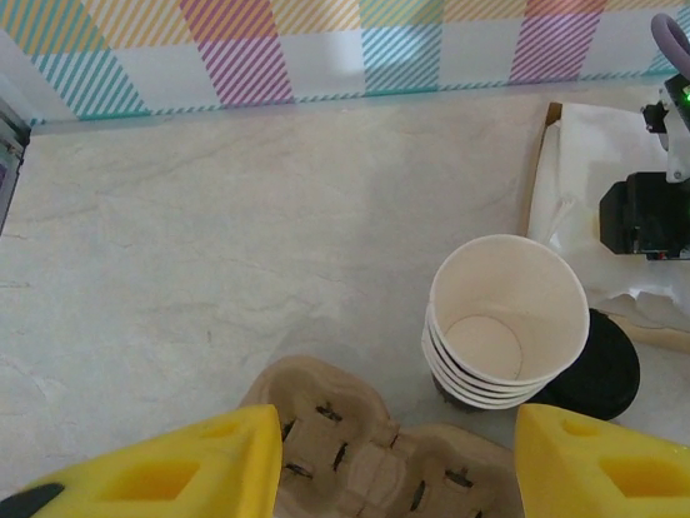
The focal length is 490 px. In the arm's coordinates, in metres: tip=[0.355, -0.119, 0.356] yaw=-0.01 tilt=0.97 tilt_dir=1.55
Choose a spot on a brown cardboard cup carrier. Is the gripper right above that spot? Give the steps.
Brown cardboard cup carrier: at (431, 484)
Going straight down, the gripper lands at: (389, 497)
Offset right in the picture ≈ 0.032 m
Offset up in the picture ≈ 0.010 m
Picture right, in the arm's axes = (cos(yaw), sin(yaw)) = (cos(-0.01), sin(-0.01)) = (1.000, -0.010)
Picture up, in the arm's axes = (-sin(yaw), cos(yaw)) = (0.010, 1.000)
Move = offset right * picture right + offset up * picture up = 0.032 * (1.000, -0.010) + 0.010 * (0.010, 1.000) = (0.032, 0.010) m
New position = tip + move = (0.355, -0.119) + (0.032, 0.010) = (0.387, -0.109) m
Length of the move = sqrt(0.032^2 + 0.010^2) = 0.034 m
Lined up (within 0.02 m)? 0.034 >= 0.02, so no
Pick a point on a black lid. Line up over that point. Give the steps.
Black lid: at (598, 387)
Going straight down, the gripper lands at: (389, 497)
Offset right in the picture ≈ 0.153 m
Offset up in the picture ≈ 0.072 m
Picture right, in the arm's axes = (cos(yaw), sin(yaw)) = (cos(-0.01), sin(-0.01)) = (1.000, -0.010)
Picture up, in the arm's axes = (-sin(yaw), cos(yaw)) = (0.010, 1.000)
Move = offset right * picture right + offset up * picture up = 0.153 * (1.000, -0.010) + 0.072 * (0.010, 1.000) = (0.154, 0.070) m
New position = tip + move = (0.355, -0.119) + (0.154, 0.070) = (0.509, -0.049) m
Length of the move = sqrt(0.154^2 + 0.070^2) = 0.169 m
Lined up already (within 0.02 m)? 0.169 >= 0.02, so no
